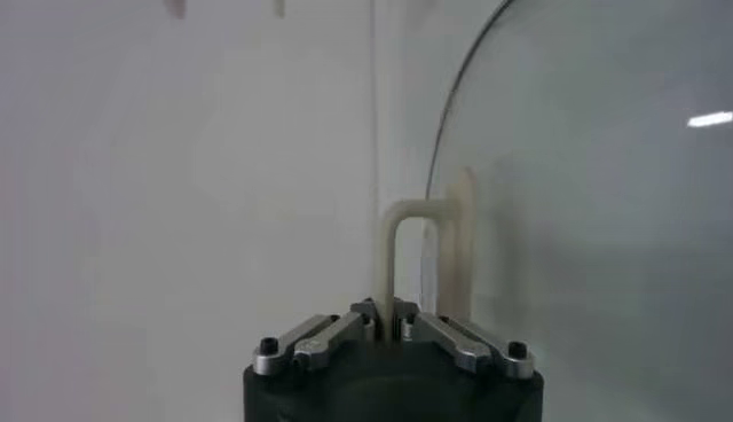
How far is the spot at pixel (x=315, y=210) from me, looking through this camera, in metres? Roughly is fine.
Approx. 0.54 metres.
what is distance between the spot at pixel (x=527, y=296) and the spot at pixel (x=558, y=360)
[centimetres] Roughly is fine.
Approx. 4 centimetres.
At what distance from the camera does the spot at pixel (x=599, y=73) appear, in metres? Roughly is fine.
Approx. 0.16 metres.
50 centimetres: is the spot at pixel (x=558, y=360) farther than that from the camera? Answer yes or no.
No.
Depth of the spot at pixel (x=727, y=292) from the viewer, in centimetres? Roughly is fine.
Approx. 12 centimetres.
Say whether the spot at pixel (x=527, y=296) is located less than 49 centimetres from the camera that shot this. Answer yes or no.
Yes.
